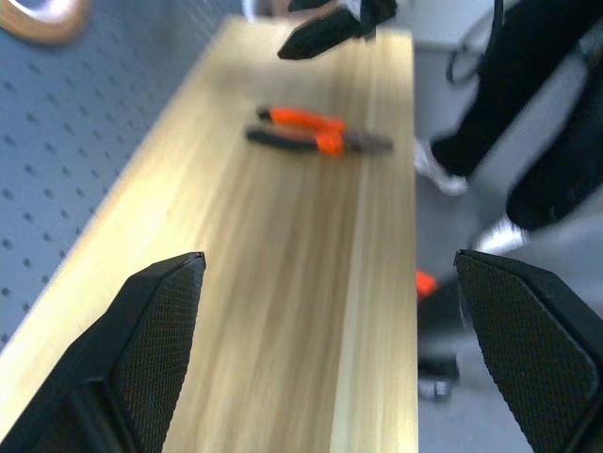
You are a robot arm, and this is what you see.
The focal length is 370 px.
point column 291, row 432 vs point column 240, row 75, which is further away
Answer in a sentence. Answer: I'd go with point column 240, row 75.
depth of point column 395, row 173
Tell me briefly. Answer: Somewhere near 382 mm.
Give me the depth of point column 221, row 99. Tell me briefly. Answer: Around 454 mm.
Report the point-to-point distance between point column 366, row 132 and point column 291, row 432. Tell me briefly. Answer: About 307 mm, straight-line.
